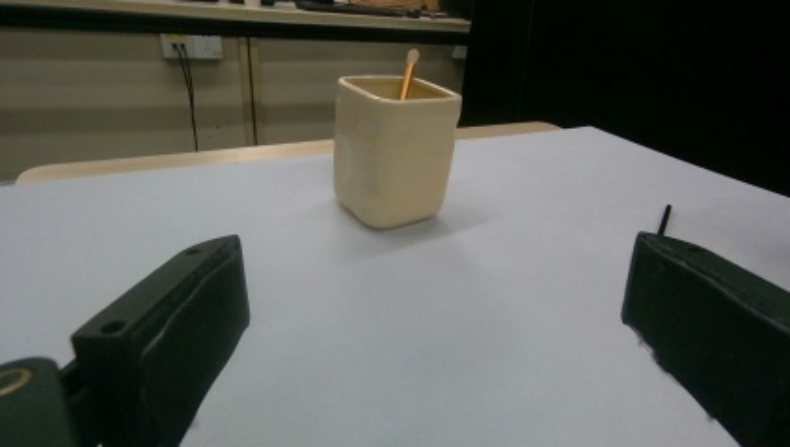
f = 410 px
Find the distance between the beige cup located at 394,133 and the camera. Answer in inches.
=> 11.5 in
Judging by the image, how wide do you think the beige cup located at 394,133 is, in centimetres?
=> 9.7 cm
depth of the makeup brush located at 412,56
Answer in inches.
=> 14.2 in
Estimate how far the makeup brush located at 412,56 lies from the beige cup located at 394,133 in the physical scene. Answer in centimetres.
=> 11.0 cm
